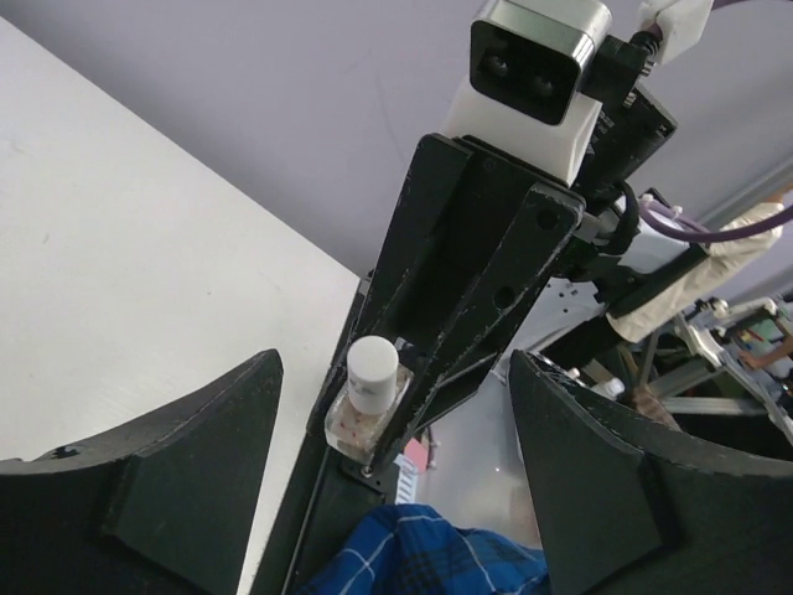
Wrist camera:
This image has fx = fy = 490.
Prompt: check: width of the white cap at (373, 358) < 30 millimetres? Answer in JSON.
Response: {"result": true}

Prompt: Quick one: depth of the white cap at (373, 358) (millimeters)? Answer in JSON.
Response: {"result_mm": 151}

